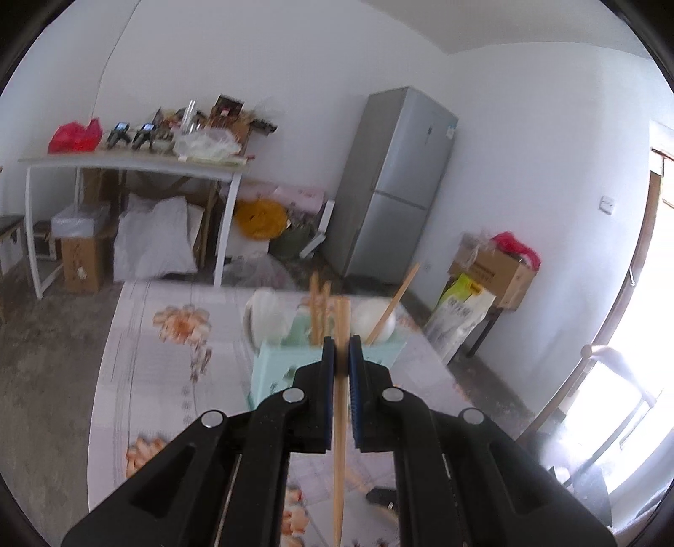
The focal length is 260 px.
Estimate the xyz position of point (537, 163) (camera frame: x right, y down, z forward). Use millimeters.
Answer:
(1372, -826, 1244)

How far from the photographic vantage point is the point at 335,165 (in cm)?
216.4

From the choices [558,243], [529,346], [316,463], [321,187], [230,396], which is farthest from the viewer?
[321,187]

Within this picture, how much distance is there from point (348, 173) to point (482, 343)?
1753 mm

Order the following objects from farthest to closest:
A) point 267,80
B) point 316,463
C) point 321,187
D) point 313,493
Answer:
point 321,187, point 267,80, point 316,463, point 313,493

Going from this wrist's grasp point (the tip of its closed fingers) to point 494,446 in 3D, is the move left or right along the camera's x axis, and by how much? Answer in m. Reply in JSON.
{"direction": "right", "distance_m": 0.046}

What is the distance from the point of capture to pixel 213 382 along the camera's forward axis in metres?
0.336

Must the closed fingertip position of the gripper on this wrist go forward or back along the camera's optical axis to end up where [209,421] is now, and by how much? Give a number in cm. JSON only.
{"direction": "back", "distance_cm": 6.5}

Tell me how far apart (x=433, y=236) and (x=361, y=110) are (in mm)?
1323

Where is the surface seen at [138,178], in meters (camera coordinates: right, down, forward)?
(-1.462, -0.775, 1.372)

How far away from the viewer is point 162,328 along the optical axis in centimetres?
38.0

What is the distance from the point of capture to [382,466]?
11.46 inches

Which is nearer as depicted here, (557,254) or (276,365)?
(276,365)

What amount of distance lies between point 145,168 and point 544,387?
2.322 meters

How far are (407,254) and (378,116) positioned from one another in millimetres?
1233

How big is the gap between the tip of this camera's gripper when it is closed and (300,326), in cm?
19.8

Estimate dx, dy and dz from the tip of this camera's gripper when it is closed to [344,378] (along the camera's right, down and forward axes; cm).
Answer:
(0.3, 0.9, -1.7)

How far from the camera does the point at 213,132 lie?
2.664 feet

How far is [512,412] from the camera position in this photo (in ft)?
3.939

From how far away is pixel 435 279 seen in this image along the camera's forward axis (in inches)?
81.21

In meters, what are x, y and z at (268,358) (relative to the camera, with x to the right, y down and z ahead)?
(-0.071, 0.076, 0.250)

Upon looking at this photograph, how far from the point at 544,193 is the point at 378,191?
47.96 inches

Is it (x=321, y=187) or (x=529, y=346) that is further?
(x=321, y=187)

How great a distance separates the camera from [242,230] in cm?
164.1

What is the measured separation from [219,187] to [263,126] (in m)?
0.584

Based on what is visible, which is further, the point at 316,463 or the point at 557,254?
the point at 557,254

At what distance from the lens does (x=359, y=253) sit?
6.648 feet
